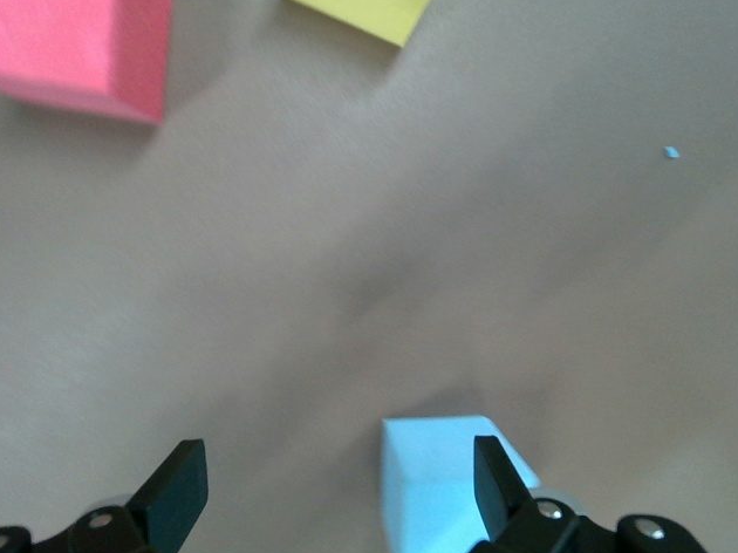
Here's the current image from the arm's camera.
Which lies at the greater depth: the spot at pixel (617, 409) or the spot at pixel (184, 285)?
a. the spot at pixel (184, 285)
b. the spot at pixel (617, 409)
b
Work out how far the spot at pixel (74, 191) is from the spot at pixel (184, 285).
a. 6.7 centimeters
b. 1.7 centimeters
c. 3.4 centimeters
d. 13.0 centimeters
a
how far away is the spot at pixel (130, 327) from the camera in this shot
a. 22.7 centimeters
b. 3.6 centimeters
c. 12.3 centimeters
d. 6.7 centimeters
a
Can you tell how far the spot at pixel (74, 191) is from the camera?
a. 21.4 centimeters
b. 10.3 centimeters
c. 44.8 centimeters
a
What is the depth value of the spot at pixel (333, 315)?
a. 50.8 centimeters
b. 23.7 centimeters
b
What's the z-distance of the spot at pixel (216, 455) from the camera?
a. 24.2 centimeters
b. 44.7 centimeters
a
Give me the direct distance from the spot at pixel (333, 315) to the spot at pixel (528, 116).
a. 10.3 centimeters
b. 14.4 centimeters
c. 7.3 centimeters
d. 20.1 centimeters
b
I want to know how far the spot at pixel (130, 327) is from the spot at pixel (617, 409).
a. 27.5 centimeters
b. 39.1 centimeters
a
